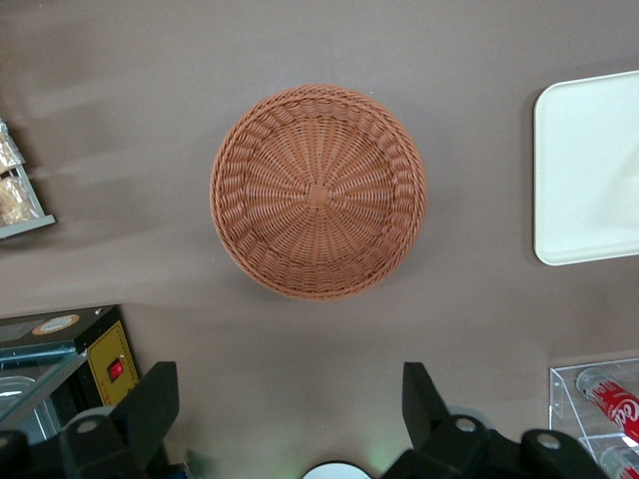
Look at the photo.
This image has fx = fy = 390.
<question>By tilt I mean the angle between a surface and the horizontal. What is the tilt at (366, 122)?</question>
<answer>60 deg.</answer>
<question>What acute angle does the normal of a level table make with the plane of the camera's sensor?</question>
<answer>75 deg.</answer>
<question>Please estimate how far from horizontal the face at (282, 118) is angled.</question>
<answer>59 deg.</answer>
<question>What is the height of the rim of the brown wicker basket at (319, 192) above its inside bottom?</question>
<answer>5.1 centimeters.</answer>
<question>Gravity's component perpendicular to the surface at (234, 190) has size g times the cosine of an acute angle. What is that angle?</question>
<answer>56 deg.</answer>
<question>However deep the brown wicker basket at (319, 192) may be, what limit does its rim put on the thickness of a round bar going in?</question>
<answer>27.4 centimeters.</answer>
